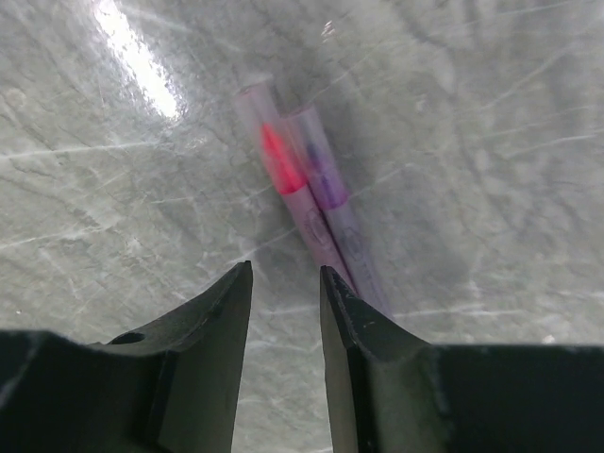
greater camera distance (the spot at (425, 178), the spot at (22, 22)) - the spot at (425, 178)
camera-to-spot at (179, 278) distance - 16.8 cm
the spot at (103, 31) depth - 11.7 cm
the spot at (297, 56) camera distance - 12.4 cm
